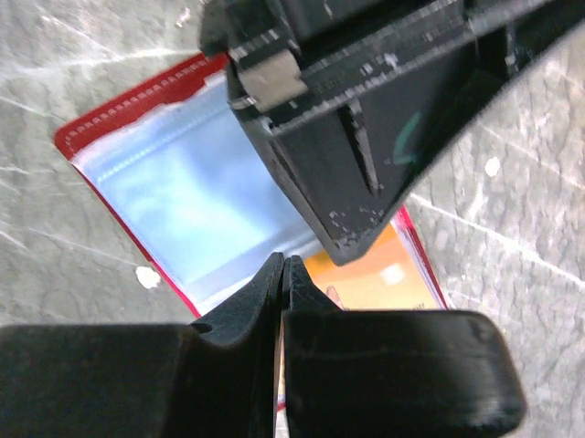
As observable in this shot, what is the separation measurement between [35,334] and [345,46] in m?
0.06

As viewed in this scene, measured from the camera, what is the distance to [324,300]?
0.303 feet

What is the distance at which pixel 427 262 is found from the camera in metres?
0.17

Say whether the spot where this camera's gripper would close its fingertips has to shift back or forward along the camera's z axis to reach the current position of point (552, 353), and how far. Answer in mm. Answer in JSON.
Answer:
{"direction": "forward", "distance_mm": 55}

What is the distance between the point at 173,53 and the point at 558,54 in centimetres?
15.7

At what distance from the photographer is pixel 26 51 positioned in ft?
0.40

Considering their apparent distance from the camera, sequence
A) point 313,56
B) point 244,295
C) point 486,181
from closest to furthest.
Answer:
point 313,56, point 244,295, point 486,181

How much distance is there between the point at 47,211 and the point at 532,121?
20.6cm

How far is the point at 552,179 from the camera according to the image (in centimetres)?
16.9

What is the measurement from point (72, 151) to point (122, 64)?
3.5cm

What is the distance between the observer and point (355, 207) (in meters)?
0.12

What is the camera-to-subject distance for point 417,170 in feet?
0.37

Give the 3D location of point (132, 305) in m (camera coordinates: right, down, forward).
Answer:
(-0.073, 0.039, 0.155)

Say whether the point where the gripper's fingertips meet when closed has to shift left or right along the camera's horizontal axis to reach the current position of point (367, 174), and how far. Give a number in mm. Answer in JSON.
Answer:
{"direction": "right", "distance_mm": 23}

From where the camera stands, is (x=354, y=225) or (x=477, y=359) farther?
(x=354, y=225)

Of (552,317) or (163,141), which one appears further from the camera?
(552,317)

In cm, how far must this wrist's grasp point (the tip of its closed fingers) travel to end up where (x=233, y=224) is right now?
2.8

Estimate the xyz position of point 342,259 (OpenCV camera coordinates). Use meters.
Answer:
(0.017, 0.017, 0.139)

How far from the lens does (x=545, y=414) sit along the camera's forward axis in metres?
0.22

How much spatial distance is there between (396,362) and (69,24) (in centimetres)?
14.7

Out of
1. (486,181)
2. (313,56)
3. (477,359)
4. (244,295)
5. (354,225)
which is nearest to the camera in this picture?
(477,359)

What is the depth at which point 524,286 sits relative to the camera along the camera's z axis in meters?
0.19

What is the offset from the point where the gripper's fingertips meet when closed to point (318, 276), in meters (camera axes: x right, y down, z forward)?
(0.011, 0.008, 0.003)

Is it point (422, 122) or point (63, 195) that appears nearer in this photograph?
point (422, 122)

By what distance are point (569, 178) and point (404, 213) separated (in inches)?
3.36

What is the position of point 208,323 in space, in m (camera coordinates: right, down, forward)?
(-0.019, 0.023, 0.076)

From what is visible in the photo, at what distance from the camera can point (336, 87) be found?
7.1cm
